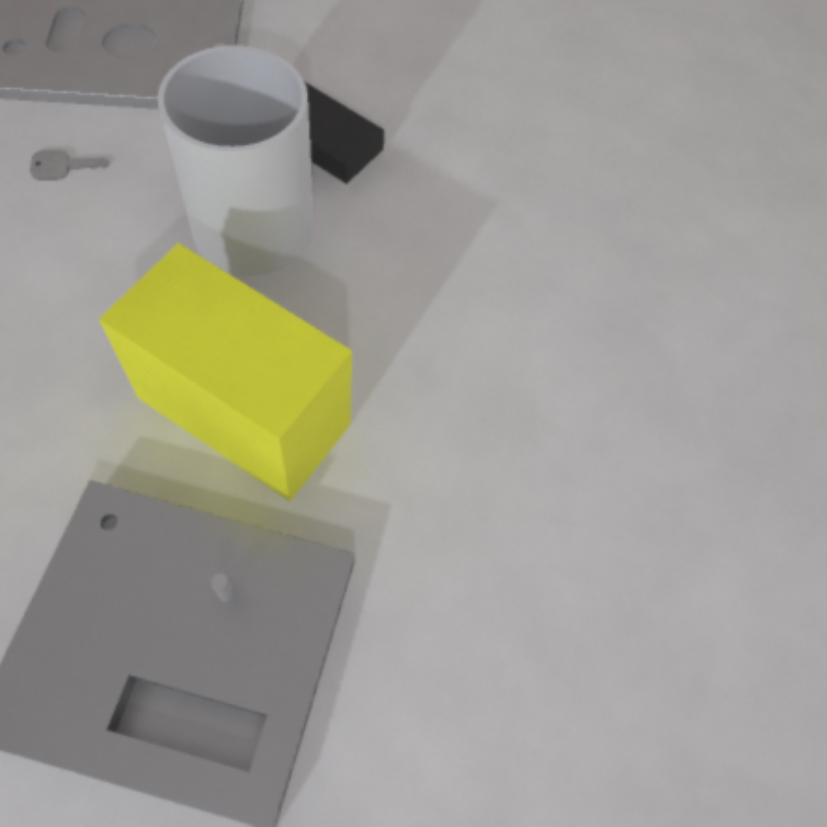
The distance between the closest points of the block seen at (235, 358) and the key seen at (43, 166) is 141 millimeters.
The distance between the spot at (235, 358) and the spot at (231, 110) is 178 millimeters.
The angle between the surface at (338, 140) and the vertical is 90 degrees.
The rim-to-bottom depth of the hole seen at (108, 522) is 6 millimeters.
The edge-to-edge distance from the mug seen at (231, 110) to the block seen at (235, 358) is 42 millimeters.
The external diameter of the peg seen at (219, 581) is 7 millimeters.
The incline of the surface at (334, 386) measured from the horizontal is 89 degrees.
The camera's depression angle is 64 degrees.
